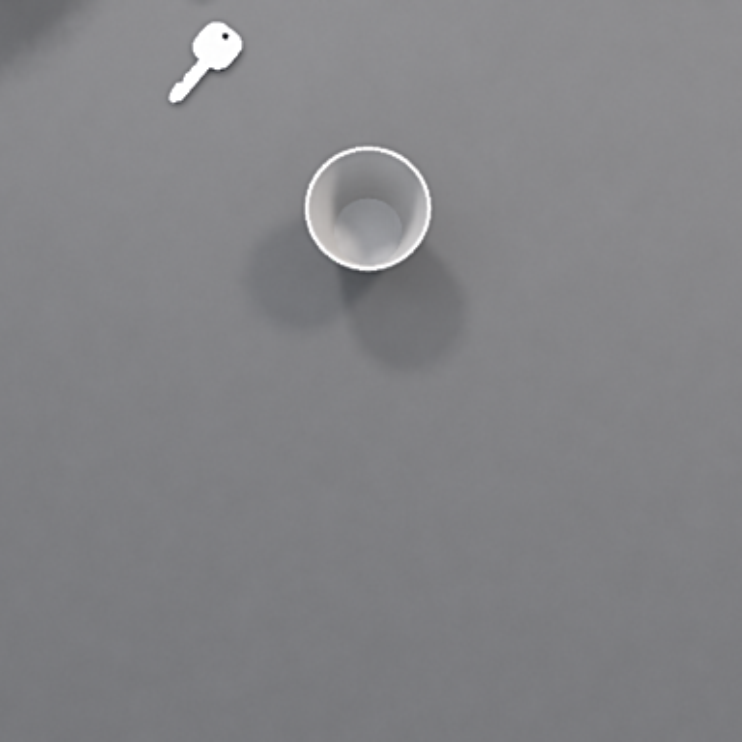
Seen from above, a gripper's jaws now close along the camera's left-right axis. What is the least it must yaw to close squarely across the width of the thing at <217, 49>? about 38°
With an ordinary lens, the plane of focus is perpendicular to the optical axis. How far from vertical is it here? about 85°
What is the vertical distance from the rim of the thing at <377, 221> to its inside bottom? about 3.5 cm
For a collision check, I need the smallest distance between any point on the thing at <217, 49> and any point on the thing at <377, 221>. about 7.8 cm
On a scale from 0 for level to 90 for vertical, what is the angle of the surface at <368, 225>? about 0°
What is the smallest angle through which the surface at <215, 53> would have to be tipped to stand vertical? about 89°
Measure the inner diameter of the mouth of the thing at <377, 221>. about 4.6 cm
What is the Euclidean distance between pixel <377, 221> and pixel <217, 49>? about 10.4 cm
